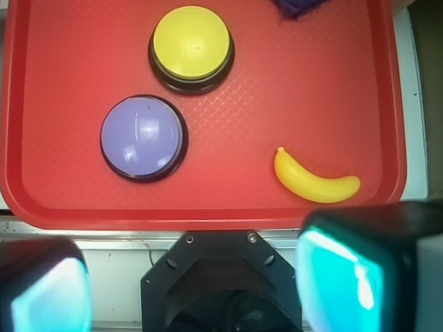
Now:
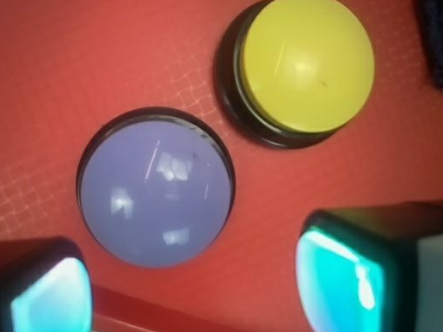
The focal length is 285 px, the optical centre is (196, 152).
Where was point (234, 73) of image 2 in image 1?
[157, 63]
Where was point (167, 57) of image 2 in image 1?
[125, 72]
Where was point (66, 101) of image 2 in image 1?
[83, 115]
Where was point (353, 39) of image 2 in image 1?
[207, 20]
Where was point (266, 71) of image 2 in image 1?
[169, 55]
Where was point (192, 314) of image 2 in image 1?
[195, 207]
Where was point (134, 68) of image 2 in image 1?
[111, 85]
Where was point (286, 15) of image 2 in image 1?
[168, 25]
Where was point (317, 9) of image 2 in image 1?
[183, 14]
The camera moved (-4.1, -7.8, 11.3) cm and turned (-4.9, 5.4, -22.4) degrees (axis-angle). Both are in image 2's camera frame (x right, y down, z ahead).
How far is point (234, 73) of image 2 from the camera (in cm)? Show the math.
Same point in image 1: (157, 63)
Lens distortion: small
With the camera's turn undone = (157, 63) rotated by (4.9, -5.4, 22.4) degrees = (172, 21)
Parallax in x = 172 - 234 = -62 px
Pixels from centre = 172 - 196 = -24 px
Depth = (focal length · move right - pixels from centre · move ahead) / parallax = (285 · (-4.1) - (-24) · 11.3) / (-62) = (-1168.5 - (-271.2)) / (-62) = -897.3 / (-62) = 14.5 cm
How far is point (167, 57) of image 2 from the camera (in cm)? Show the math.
Same point in image 1: (125, 72)
Lens distortion: small
With the camera's turn undone = (125, 72) rotated by (4.9, -5.4, 22.4) degrees = (137, 15)
Parallax in y = 15 - 57 = -42 px
Pixels from centre = 15 - 152 = -137 px
Depth = (focal length · move down - pixels from centre · move ahead) / parallax = (285 · (-7.8) - (-137) · 11.3) / (-42) = (-2223 - (-1548.1)) / (-42) = -674.9 / (-42) = 16.1 cm
